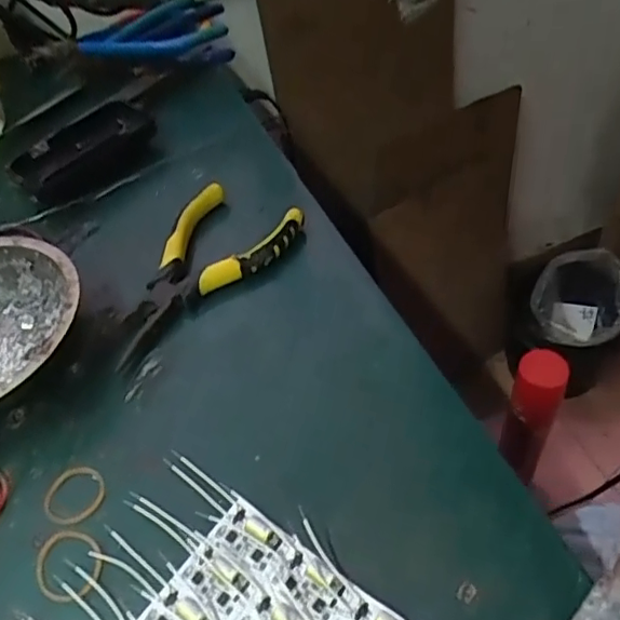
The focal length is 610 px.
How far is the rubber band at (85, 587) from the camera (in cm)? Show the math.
Edges: (68, 529), (68, 602)
Physical size parallel to the image plane ≈ 3.3 cm
Size in pixels = 602 - 529 = 73 px
Distance from the camera = focal length × physical size / size in pixels = 610 × 3.3 / 73 = 27.6 cm
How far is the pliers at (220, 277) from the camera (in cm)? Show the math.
Edges: (116, 368), (304, 221)
Physical size parallel to the image plane ≈ 14.9 cm
Size in pixels = √((304 - 116)² + (368 - 221)²) = 239 px
Distance from the camera = focal length × physical size / size in pixels = 610 × 14.9 / 239 = 38.0 cm
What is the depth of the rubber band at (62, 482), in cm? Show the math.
Edges: (45, 495), (105, 495)
Physical size parallel to the image plane ≈ 3.0 cm
Size in pixels = 105 - 45 = 60 px
Distance from the camera = focal length × physical size / size in pixels = 610 × 3.0 / 60 = 30.5 cm
